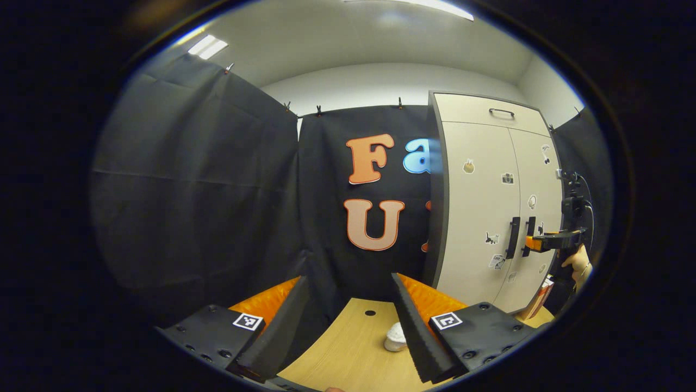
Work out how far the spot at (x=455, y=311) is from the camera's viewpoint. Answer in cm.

6.7 centimeters, roughly.

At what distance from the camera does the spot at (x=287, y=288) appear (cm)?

12.1 centimeters, roughly.

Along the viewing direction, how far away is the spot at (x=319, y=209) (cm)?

The spot at (x=319, y=209) sits about 107.5 centimeters away.

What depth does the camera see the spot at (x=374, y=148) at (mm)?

Depth: 1003 millimeters.

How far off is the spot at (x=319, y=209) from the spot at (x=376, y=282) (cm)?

roughly 65.2 centimeters

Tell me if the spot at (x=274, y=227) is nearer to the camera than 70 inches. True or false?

True.

